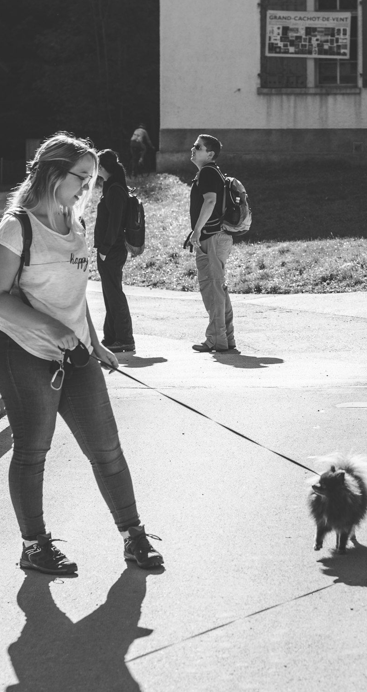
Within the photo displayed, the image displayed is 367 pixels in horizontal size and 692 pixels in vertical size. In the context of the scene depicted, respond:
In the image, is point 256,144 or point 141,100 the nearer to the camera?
point 256,144

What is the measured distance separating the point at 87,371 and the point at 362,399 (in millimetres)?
3910

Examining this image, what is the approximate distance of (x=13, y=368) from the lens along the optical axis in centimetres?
448

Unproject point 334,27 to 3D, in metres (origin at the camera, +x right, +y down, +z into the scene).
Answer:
(3.37, -7.14, 24.10)

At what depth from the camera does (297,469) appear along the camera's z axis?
6295mm

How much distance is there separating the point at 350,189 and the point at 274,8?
5.27 meters

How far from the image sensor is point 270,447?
6.74 metres

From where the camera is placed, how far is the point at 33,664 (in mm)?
3816

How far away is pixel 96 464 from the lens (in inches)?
187

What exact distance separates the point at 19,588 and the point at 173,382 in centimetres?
439

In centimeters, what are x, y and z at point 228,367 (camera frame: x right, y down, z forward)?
(39, 19, 956)

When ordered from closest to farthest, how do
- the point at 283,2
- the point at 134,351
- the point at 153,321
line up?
the point at 134,351, the point at 153,321, the point at 283,2

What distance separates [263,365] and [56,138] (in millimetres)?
5393

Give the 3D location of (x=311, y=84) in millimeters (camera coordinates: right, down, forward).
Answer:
(2897, -5924, 24345)

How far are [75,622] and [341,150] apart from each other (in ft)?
70.2

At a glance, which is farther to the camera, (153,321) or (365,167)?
(365,167)

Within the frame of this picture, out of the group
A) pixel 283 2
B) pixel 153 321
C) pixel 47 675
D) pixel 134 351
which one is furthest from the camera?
pixel 283 2

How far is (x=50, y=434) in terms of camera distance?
182 inches

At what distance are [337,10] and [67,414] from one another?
2121 cm

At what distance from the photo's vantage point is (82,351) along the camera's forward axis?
4.54 meters

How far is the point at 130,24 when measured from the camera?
3622 cm

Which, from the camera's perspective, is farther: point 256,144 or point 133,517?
point 256,144

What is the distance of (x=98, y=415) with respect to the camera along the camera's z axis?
467 cm
